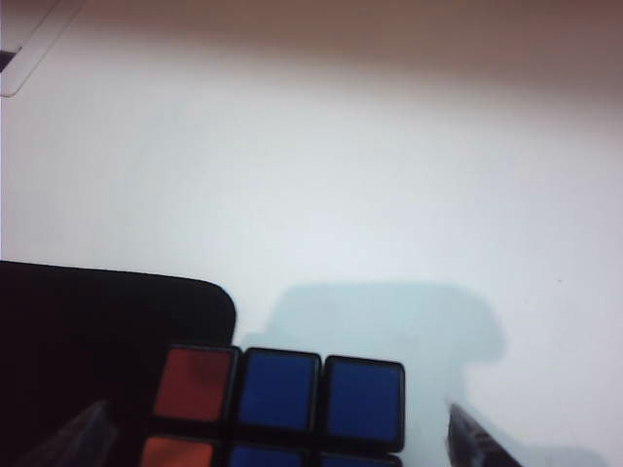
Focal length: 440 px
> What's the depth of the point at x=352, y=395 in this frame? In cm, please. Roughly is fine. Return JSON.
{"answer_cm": 10}
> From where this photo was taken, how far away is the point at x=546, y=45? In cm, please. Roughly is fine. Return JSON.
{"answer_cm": 23}
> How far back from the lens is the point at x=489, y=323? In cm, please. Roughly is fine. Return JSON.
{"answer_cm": 16}
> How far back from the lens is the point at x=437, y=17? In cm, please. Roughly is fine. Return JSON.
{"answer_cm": 24}
